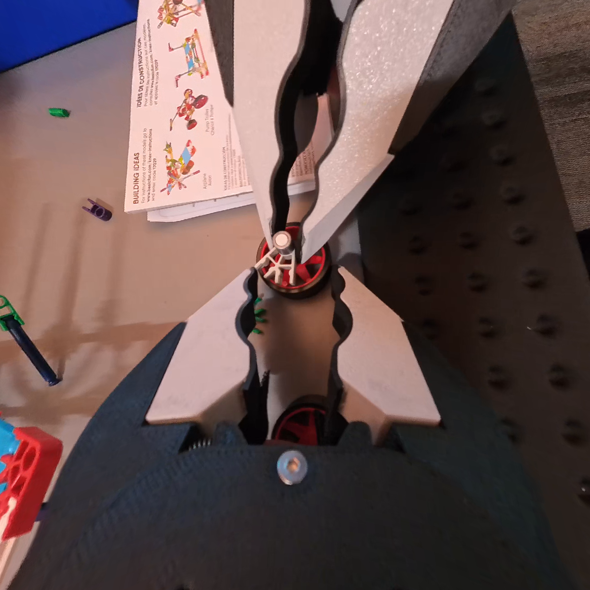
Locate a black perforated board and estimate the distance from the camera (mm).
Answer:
(478,287), 118 mm

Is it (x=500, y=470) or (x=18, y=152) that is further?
(x=18, y=152)

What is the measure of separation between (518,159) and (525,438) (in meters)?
0.132

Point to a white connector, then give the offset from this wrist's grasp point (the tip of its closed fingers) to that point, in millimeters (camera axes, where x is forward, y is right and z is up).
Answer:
(276,269), offset (-26, -10, -3)

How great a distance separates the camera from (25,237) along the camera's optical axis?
0.698 feet

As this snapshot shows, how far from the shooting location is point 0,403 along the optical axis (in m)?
0.186

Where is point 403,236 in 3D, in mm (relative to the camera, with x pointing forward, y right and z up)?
(129, 57, 30)

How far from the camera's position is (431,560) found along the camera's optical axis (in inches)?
1.52

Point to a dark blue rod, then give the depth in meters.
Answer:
(30, 354), 0.166 meters

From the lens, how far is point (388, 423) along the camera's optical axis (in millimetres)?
61

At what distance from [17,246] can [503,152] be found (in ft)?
1.174

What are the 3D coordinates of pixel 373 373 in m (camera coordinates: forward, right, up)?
(0.073, 0.023, -0.023)

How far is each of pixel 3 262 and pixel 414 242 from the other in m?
0.323

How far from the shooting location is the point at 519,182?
4.87 inches

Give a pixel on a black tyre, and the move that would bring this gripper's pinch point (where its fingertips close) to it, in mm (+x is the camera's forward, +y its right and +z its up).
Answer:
(306, 281), offset (-9, 7, -7)

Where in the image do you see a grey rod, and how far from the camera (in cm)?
[282, 244], 11.7 cm

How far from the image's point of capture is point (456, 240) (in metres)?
0.124

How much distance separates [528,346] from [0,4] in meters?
0.455

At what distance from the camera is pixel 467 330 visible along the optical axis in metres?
0.115

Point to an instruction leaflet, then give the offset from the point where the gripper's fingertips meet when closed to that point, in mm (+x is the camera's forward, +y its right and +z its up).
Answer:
(191,127), offset (23, -73, 102)

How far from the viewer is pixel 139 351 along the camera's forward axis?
17.1cm

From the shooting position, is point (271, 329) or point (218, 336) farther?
point (271, 329)

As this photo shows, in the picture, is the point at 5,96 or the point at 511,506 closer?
the point at 511,506
